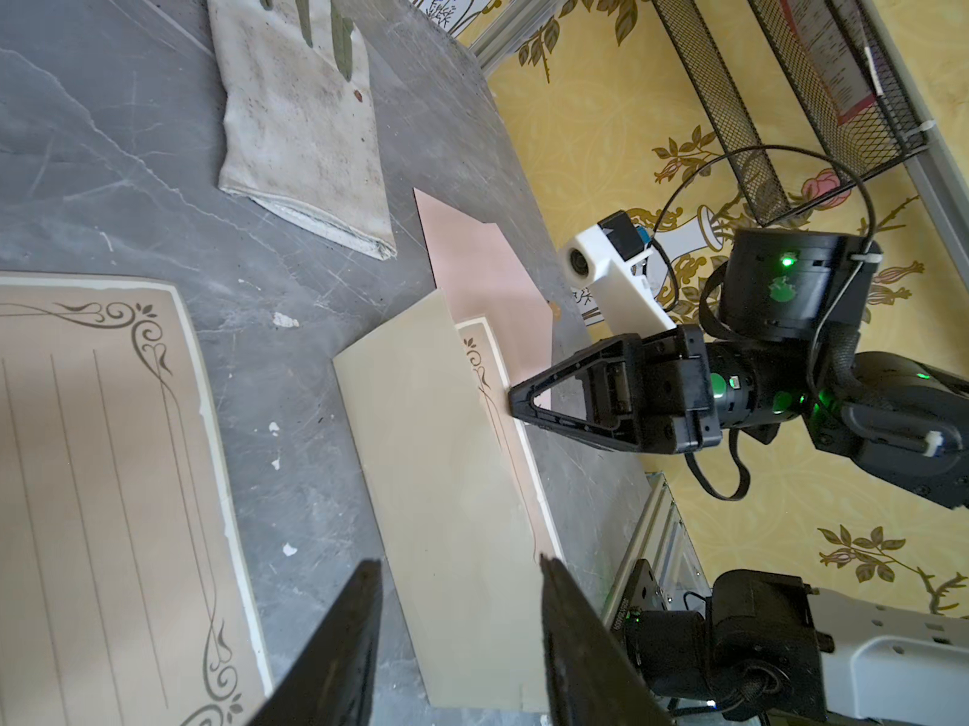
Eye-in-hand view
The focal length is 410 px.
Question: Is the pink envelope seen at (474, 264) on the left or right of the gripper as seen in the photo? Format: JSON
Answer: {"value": "right"}

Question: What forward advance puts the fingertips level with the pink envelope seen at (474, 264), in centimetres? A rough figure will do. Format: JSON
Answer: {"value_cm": 35}

